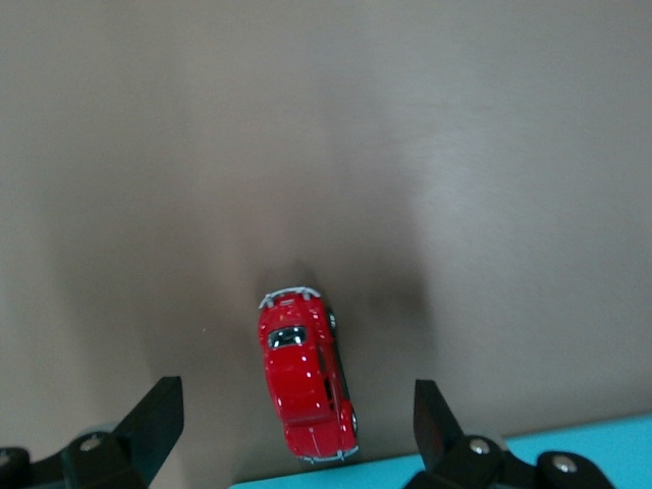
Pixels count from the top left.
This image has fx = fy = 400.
What's the approach distance from the fingertips to the toy at (297, 326)? Answer in cm. Just the number. Answer: 7
Hey, is the hand aimed at the toy at (297, 326) to within about 2 cm? Write 1 for yes and 0 for no. Answer: 1
